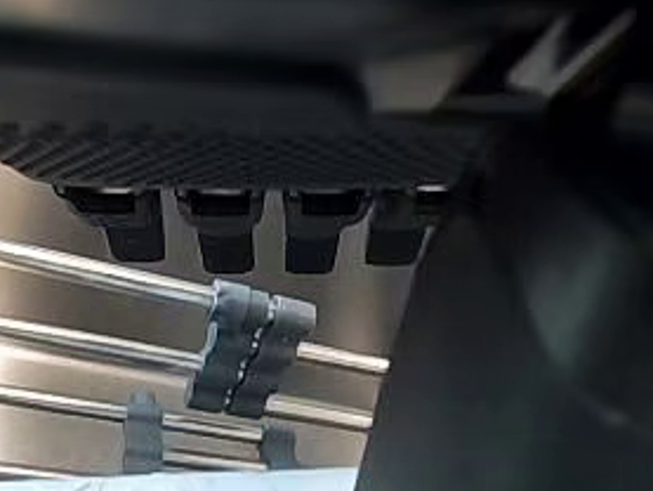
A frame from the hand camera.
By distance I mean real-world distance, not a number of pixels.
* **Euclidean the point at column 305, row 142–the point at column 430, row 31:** 0.02 meters
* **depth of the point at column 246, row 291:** 0.21 meters
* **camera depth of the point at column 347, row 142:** 0.06 meters
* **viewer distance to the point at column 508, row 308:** 0.05 meters
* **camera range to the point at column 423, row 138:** 0.06 meters
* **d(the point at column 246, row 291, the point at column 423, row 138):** 0.15 meters
